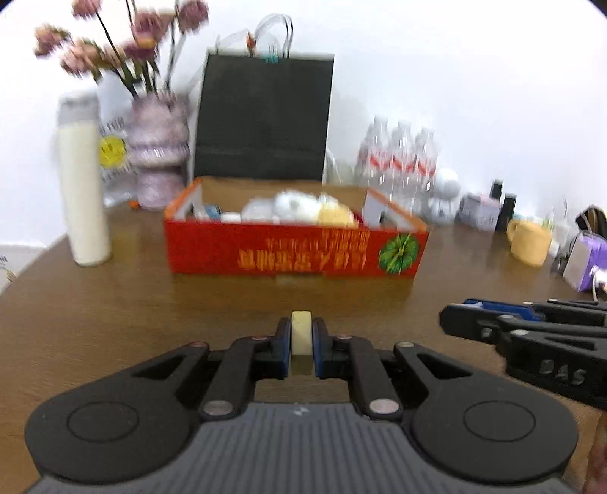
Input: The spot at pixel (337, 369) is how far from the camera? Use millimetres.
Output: 92 millimeters
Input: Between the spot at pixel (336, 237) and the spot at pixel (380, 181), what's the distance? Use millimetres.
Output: 372 millimeters
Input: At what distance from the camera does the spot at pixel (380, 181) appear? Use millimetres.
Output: 631 millimeters
